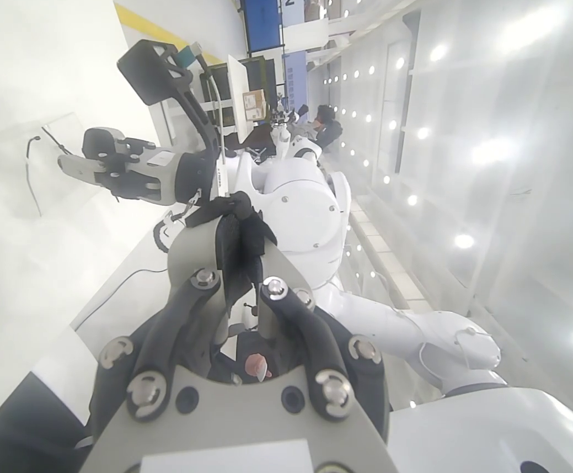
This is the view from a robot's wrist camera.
Query: Could you estimate how far the point at 374,214 is from the camera (m)? Leave out the unit.
Result: 6.73
Query: Could you estimate how far the point at 413,200 is from the camera (m)? Leave out the unit.
Result: 5.72
Query: Could you estimate how far the point at 533,178 is from the camera (m)? Leave out the unit.
Result: 3.94
Query: Could you estimate how far the point at 226,90 is from the camera (m)? Leave out the unit.
Result: 2.62
Query: Could you estimate how far the point at 274,43 is from the camera (m)? Leave out the unit.
Result: 4.84
Query: Could you estimate how far the point at 20,432 is from the camera (m)? Leave out the unit.
Result: 0.44
Query: Estimate depth: the point at 35,57. Measure in m. Leave out the unit.
Result: 0.23
